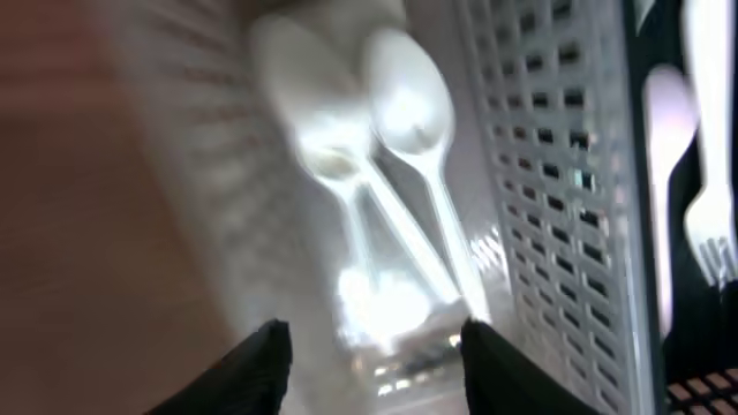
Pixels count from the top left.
> A sideways reach starts at the spoon seen at [406, 85] and ends at the fork seen at [713, 99]. Which image direction is that, right or left? Answer in JSON.
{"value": "right"}
> After a quarter turn clockwise of the image, which of the utensil handle seen at [404, 225] or the fork seen at [713, 99] lies closer to the left edge? Answer in JSON.
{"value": "the utensil handle"}
